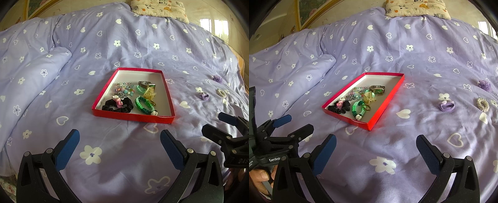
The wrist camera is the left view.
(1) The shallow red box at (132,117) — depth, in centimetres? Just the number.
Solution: 22.7
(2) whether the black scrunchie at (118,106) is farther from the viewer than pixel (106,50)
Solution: no
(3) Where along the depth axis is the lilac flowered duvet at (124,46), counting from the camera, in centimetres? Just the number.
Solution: 50.6
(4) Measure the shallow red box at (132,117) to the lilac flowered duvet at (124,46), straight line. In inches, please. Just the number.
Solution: 18.2
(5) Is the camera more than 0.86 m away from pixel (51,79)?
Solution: no
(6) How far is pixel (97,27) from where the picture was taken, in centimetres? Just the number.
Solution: 45.8
